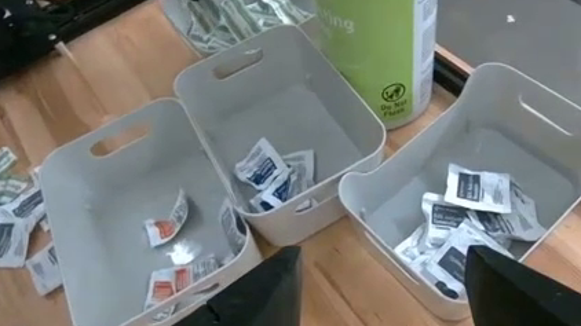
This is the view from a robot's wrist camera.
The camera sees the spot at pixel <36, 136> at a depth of 22.4 in.
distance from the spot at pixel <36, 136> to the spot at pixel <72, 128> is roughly 1.7 in
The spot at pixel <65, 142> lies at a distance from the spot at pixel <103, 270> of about 7.9 in.
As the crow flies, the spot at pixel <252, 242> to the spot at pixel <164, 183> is 6.8 in.
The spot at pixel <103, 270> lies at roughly 16.6 in from the camera.
